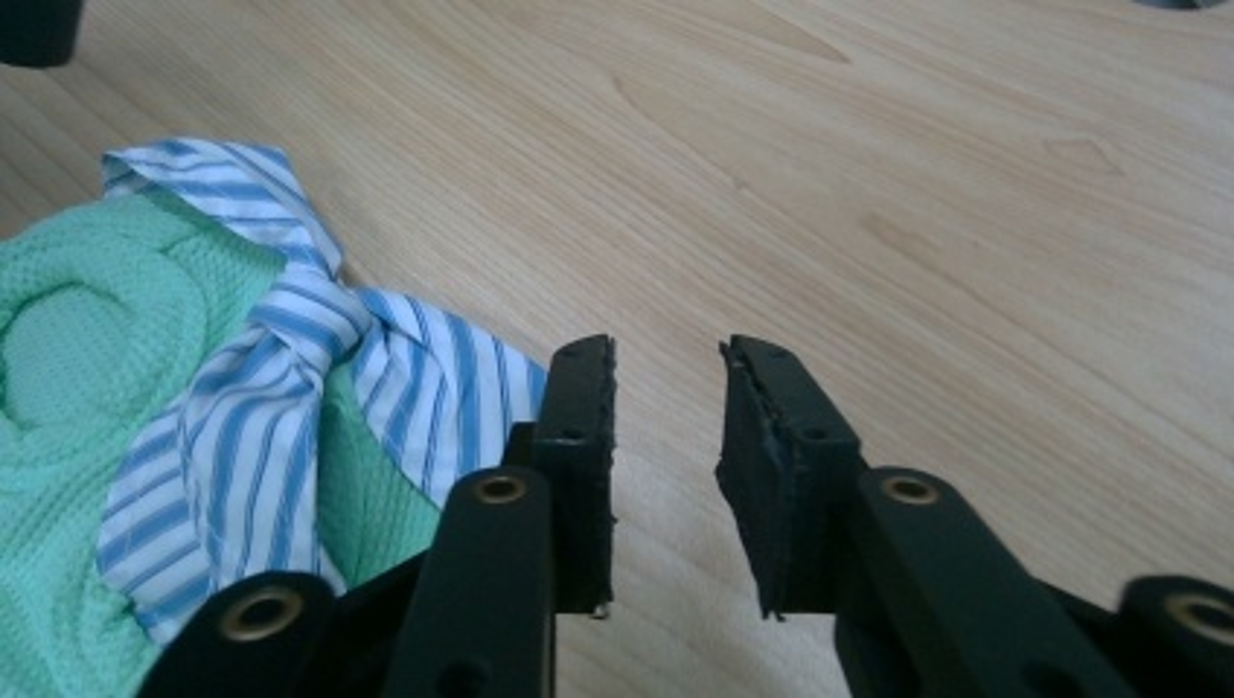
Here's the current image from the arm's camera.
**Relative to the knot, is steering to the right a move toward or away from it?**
away from

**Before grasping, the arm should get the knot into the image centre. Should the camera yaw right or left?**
left

